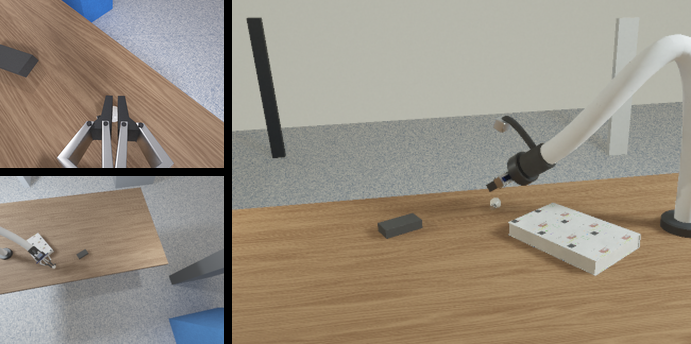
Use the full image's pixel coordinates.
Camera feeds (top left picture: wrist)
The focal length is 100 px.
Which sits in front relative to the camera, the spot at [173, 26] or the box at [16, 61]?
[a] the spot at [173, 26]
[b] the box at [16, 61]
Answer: [b] the box at [16, 61]
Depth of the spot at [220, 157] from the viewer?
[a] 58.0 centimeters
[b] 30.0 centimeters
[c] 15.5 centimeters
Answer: [c] 15.5 centimeters
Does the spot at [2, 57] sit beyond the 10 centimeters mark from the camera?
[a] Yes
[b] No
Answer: [a] Yes
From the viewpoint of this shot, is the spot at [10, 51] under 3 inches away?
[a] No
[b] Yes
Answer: [a] No
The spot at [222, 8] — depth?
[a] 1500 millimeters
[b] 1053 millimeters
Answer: [a] 1500 millimeters
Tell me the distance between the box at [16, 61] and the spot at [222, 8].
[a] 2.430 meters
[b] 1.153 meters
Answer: [a] 2.430 meters
